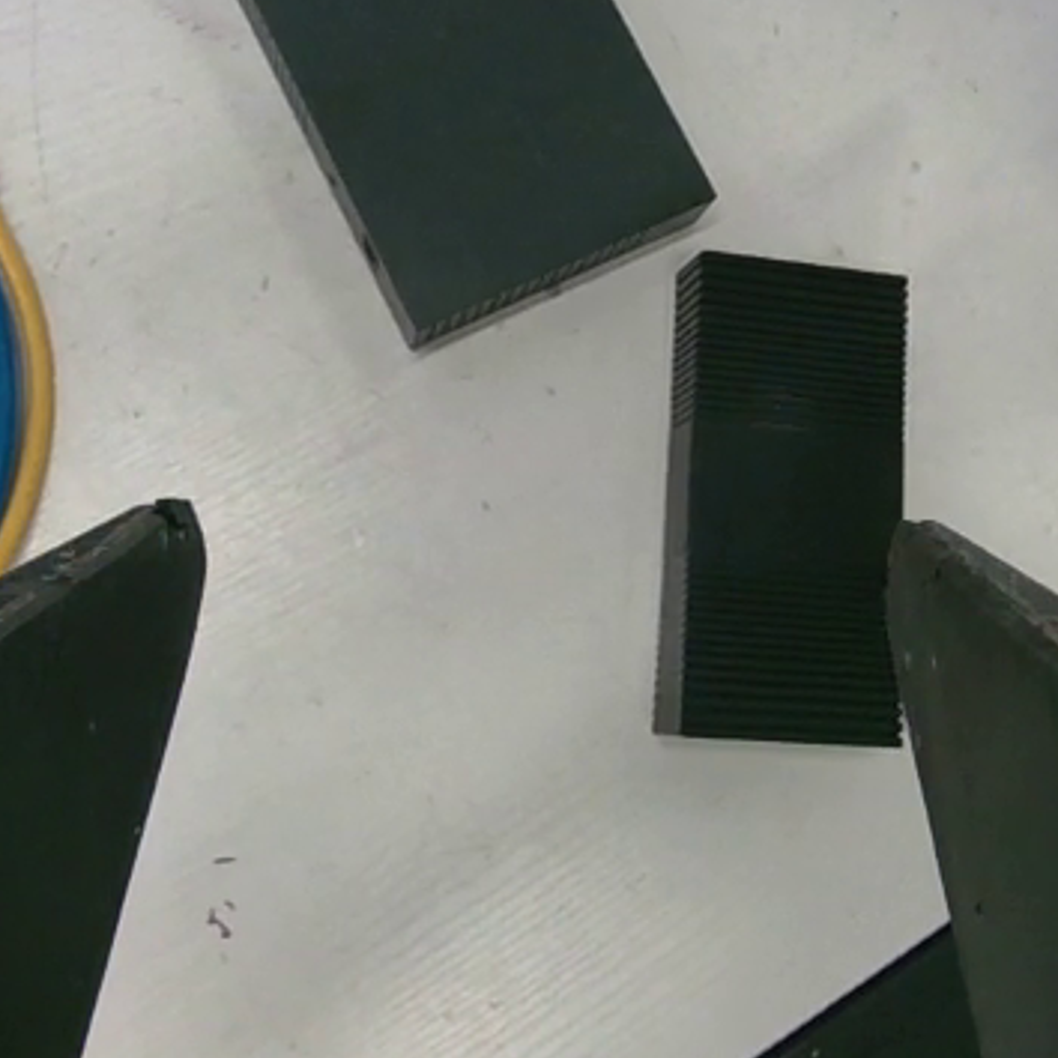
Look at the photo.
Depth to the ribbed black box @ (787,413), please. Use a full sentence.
The distance from the camera to the ribbed black box @ (787,413) comes out to 376 mm.
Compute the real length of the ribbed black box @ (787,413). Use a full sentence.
Measured end to end, the ribbed black box @ (787,413) is approximately 137 mm.
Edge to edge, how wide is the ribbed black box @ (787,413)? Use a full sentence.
The real width of the ribbed black box @ (787,413) is roughly 69 mm.
